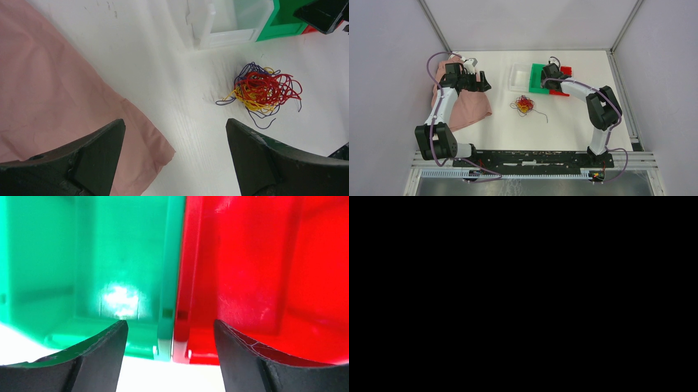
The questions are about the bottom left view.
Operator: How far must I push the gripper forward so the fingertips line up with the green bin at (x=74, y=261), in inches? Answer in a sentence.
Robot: The forward distance from the fingertips along the tool axis to the green bin at (x=74, y=261) is 2.8 in.
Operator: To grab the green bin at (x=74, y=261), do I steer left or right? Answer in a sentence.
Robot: The lateral correction needed for the green bin at (x=74, y=261) is to the left.
